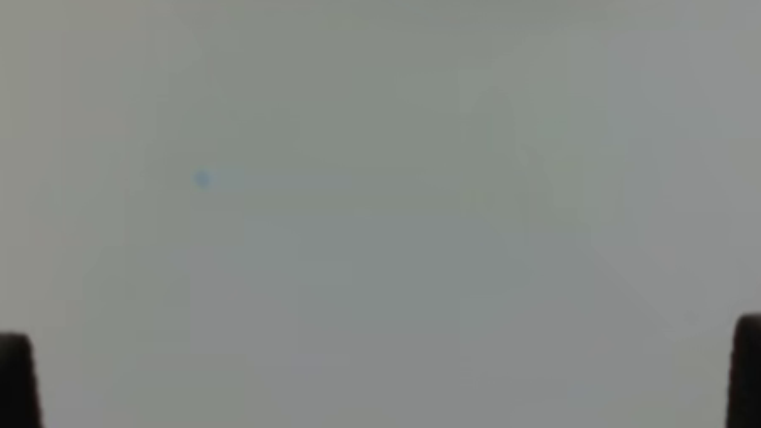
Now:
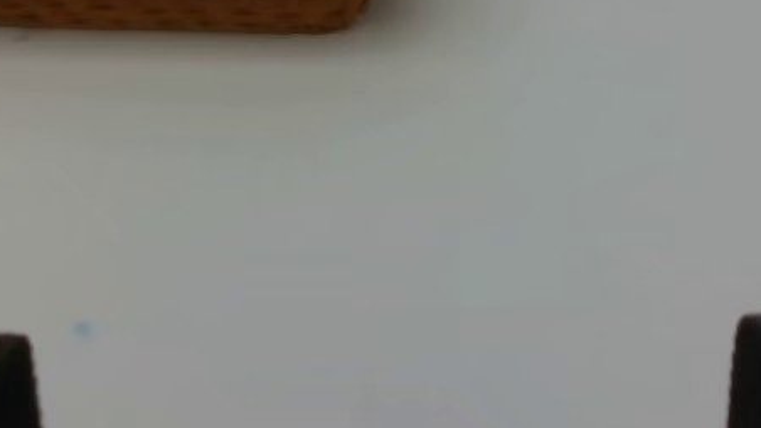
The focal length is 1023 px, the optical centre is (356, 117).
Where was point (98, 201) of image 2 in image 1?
[233, 53]
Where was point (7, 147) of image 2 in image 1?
out of view
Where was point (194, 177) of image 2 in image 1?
[330, 49]
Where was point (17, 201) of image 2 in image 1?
[156, 35]
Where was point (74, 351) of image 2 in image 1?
[187, 203]
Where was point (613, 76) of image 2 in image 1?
out of view
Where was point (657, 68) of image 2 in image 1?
out of view
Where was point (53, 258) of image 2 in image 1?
[181, 103]
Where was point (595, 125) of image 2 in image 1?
[756, 84]
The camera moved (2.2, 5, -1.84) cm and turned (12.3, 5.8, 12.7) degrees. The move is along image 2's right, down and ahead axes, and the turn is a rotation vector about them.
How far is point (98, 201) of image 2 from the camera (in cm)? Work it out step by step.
In image 1: (233, 53)
Lens distortion: small
Corrected for the turn = (233, 53) rotated by (-12.3, -5.8, -12.7) degrees = (138, 315)
Shift in y = 315 - 201 = 114 px
Pixels from centre = 315 - 117 = 198 px
Depth = (focal length × move down - pixels from centre × move ahead) / shift = (1023 × 5 - 198 × (-1.84)) / 114 = (5115 - (-364.32)) / 114 = 5479.32 / 114 = 48.1 cm
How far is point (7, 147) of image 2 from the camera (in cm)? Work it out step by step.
In image 1: out of view, so can't triangulate
Estimated depth ≈ 49.8 cm
